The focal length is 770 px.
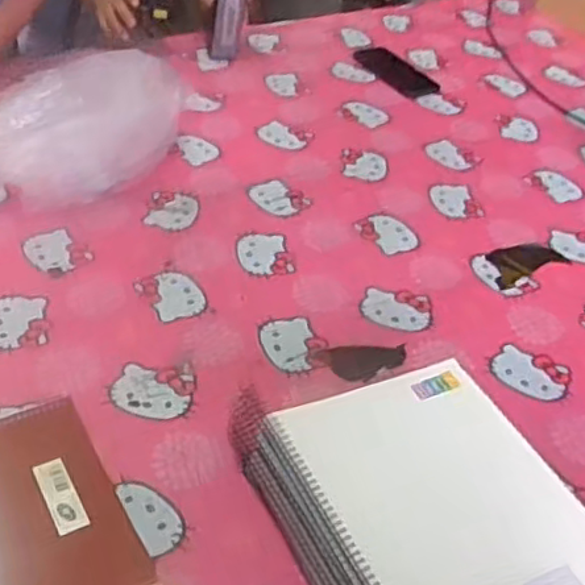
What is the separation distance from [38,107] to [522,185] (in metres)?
0.744

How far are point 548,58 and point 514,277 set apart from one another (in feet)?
2.487

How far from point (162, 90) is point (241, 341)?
0.420 metres

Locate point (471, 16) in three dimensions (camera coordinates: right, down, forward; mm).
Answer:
(380, -602, 1706)

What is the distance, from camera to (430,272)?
1.026 m

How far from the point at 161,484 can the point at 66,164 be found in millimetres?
444

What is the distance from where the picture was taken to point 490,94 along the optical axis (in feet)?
4.740

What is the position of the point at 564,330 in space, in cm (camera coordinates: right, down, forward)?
(32.5, 4.3, 99.9)

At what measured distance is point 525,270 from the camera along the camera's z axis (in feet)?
3.519

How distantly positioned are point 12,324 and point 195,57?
0.725 metres

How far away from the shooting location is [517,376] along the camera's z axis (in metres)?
0.926

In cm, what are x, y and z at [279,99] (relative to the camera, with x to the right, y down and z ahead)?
(-2.5, -33.2, 130.7)

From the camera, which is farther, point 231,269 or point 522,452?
point 231,269

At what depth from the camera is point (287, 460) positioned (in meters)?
0.655

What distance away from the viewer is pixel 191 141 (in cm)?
115.8

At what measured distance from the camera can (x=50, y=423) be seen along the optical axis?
70.3cm

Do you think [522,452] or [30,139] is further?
[30,139]

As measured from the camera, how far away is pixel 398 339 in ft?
3.051

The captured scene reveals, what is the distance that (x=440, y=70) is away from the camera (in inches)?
58.13

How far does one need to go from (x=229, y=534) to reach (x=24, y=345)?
11.78 inches
